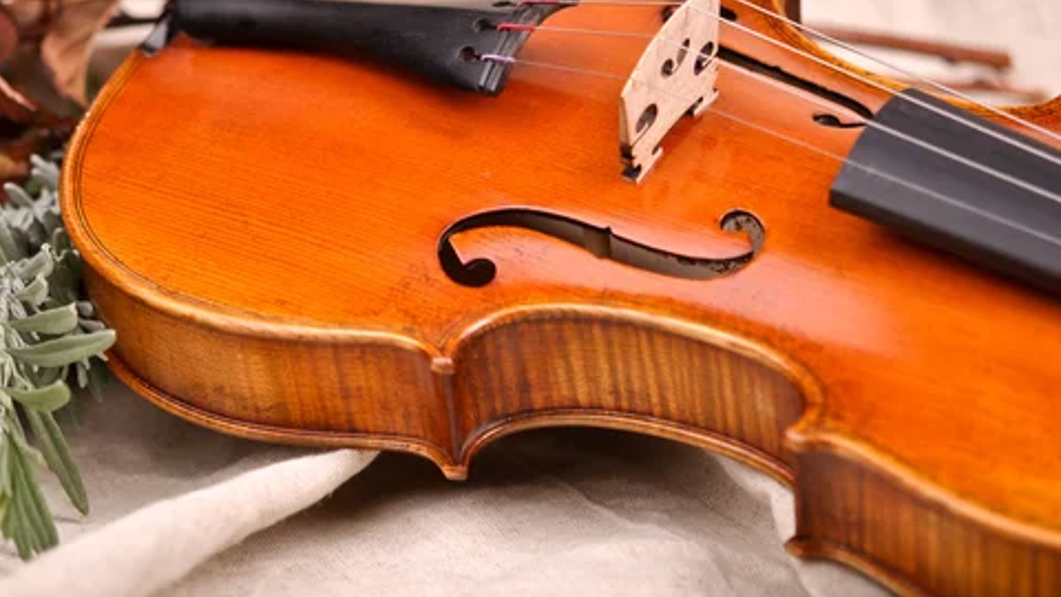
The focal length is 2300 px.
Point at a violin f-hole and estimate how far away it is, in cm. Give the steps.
Location: (595, 246)
Edges: (440, 242), (761, 248)
Span in pixels = √((761 - 440)² + (248 - 242)²) = 321 px
True span ≈ 6.2 cm
Depth = focal length · true span / span in pixels = 2300 · 6.2 / 321 = 44.4 cm
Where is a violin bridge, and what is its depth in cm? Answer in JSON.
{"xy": [670, 80], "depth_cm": 45.7}
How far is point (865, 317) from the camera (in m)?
0.41
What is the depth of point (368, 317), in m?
0.44
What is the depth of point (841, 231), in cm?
43.1
